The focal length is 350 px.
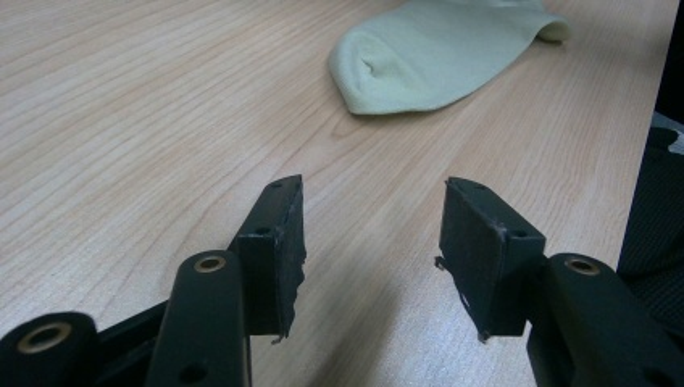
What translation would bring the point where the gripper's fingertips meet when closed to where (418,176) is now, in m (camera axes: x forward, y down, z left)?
(0.037, -0.015, -0.023)

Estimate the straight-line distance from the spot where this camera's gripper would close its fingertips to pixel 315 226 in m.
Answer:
0.025

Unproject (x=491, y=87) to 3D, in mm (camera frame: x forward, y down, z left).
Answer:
(195, -59, -83)

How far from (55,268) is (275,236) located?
8.3 centimetres

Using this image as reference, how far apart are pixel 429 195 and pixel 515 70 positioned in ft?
0.391

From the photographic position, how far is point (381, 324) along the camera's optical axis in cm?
11.4

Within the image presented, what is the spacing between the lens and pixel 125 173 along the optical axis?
0.128 m

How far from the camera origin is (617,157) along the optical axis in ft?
0.593

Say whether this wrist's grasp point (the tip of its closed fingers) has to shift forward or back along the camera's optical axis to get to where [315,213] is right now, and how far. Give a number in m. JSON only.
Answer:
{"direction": "forward", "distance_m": 0.019}

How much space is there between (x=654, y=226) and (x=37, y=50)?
34.8 cm

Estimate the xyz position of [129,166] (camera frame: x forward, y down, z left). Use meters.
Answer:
(0.130, -0.010, 0.079)

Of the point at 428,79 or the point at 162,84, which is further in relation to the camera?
the point at 428,79

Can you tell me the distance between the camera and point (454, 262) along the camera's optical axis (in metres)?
0.093

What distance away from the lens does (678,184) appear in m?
0.235

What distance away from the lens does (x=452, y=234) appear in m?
0.094

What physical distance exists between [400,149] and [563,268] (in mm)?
99

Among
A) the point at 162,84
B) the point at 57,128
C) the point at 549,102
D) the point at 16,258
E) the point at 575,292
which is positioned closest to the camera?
the point at 575,292

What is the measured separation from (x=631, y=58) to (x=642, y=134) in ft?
0.274

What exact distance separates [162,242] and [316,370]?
6.5 cm

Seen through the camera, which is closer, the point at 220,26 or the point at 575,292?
the point at 575,292

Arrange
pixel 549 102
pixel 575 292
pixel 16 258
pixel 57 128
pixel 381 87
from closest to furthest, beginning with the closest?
pixel 575 292 < pixel 16 258 < pixel 57 128 < pixel 381 87 < pixel 549 102

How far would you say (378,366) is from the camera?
0.349ft

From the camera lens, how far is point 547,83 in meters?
0.208

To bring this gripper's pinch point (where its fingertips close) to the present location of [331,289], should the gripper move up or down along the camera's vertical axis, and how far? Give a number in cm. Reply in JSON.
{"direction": "down", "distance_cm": 2.5}

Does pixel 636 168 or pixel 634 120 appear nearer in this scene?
pixel 636 168

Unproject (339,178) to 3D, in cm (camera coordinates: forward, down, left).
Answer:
(14.3, -0.6, 0.1)

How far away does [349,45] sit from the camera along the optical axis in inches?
7.19
